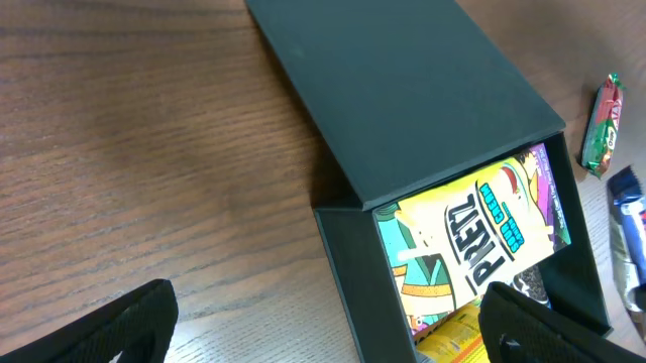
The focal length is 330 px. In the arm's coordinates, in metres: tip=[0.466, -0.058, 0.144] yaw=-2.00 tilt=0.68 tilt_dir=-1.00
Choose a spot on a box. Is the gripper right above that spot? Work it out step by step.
Box: at (425, 106)
Going straight down, the gripper lands at: (238, 247)
Offset right in the image ≈ 0.114 m
Offset up in the image ≈ 0.100 m
Image right, in the arm's axes = (cos(yaw), sin(yaw)) = (cos(-2.00), sin(-2.00)) = (-0.416, -0.909)
Image up, in the arm's axes = (-sin(yaw), cos(yaw)) = (0.909, -0.416)
Move = offset right × image right + offset up × image up = 0.114 × (-0.416, -0.909) + 0.100 × (0.909, -0.416) = (0.043, -0.145) m
New position = tip + move = (0.466, -0.058) + (0.043, -0.145) = (0.509, -0.203) m
Length of the move = √(0.043² + (-0.145)²) = 0.151 m
Lined up (within 0.02 m)? 0.151 ≥ 0.02, so no
